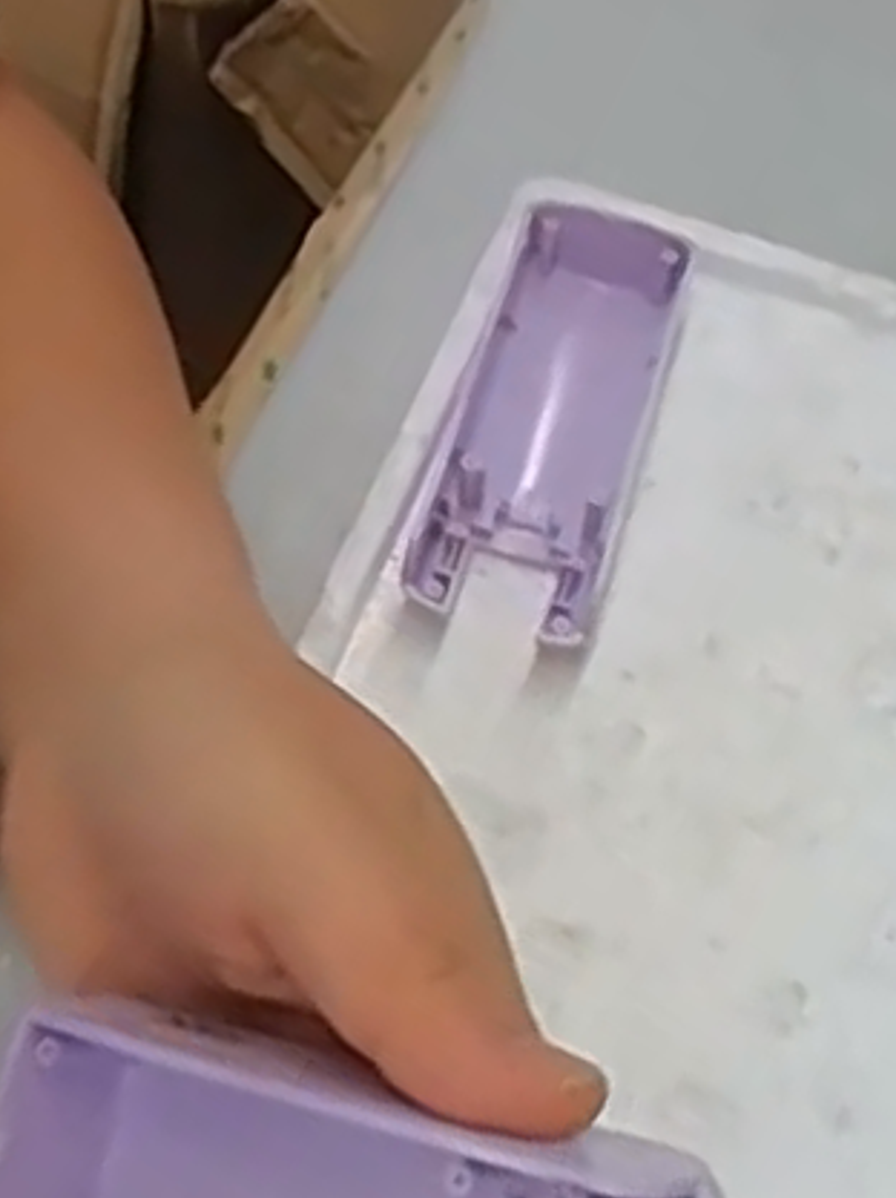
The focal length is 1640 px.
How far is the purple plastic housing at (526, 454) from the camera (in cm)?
39.2
